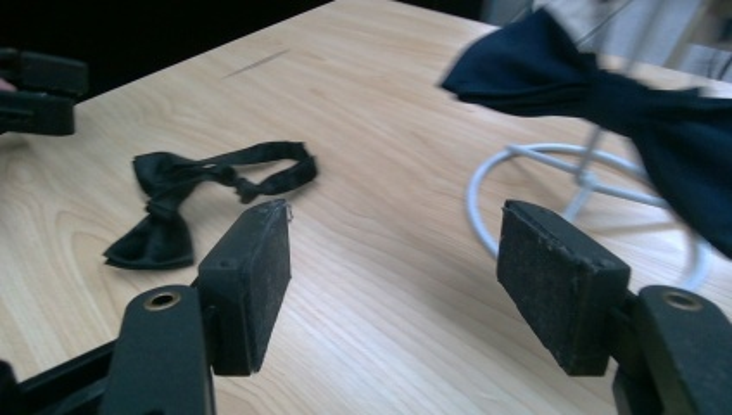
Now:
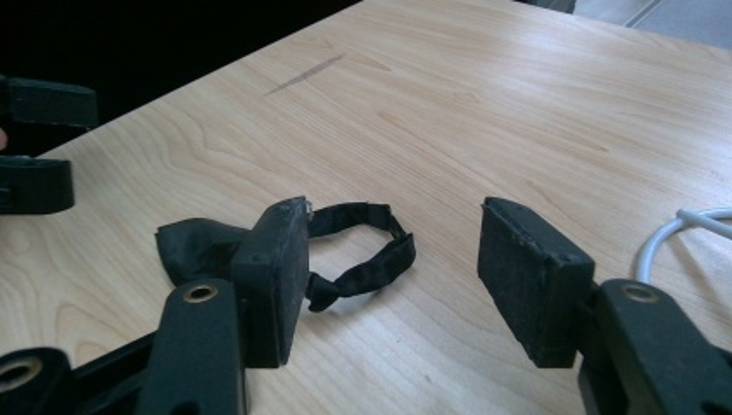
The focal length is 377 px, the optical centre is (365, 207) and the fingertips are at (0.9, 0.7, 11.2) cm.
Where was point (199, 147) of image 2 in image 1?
[168, 113]
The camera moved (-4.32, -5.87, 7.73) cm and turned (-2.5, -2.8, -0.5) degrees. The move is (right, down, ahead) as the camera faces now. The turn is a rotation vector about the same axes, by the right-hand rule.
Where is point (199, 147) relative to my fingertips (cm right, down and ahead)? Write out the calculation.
Same point in image 1: (168, 113)
Lens distortion: small
With the camera's turn undone = (168, 113) rotated by (2.5, 2.8, 0.5) degrees = (190, 96)
Parallax in y = 96 - 147 = -51 px
Pixels from centre = 96 - 207 = -111 px
Depth = (focal length · move down - pixels from centre · move ahead) / parallax = (377 · (-5.87) - (-111) · 7.73) / (-51) = (-2212.99 - (-858.03)) / (-51) = -1354.96 / (-51) = 26.6 cm
Right of the camera = (x - centre x) · depth / focal length = (199 - 365) · 26.6 / 377 = -11.7 cm
Down from the camera = (y - centre y) · depth / focal length = (147 - 207) · 26.6 / 377 = -4.2 cm
From the fingertips = (right, down, depth) - fingertips = (-11.7, -4.2, 26.6) - (0.9, 0.7, 11.2) = (-12.6, -4.9, 15.4) cm
Between the fingers? no
